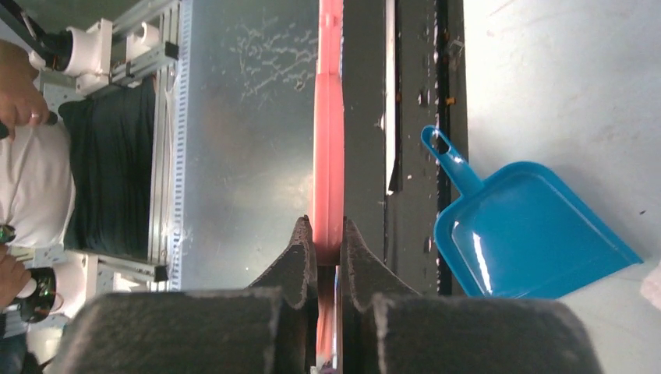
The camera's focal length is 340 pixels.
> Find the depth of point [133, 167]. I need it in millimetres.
833 millimetres.
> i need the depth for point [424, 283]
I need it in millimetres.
341 millimetres.
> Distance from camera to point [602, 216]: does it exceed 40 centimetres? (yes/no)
No.
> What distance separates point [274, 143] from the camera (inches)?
18.8 inches.
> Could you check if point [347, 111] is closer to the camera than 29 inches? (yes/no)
Yes.
